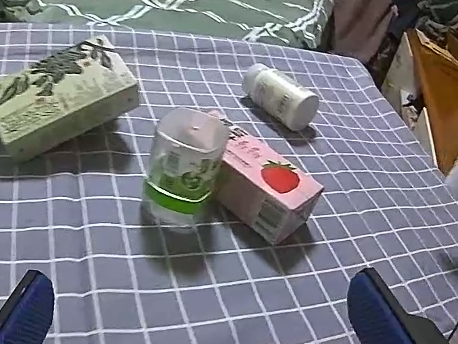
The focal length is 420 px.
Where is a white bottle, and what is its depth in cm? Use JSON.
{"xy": [281, 97], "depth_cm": 42.5}
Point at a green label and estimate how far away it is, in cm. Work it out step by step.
Position in the image: (186, 166)
Edges: (149, 173), (213, 189)
Apparent span = √((213 − 149)² + (189 − 173)²) = 66 px
True span ≈ 4.4 cm
Depth = focal length × true span ÷ apparent span = 420 × 4.4 ÷ 66 = 28.0 cm
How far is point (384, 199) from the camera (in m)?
0.38
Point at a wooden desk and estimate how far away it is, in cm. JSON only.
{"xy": [456, 101], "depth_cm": 122.8}
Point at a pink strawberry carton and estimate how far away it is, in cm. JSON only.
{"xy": [267, 189], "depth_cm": 29.0}
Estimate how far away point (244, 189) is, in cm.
30.2
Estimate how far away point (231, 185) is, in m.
0.31
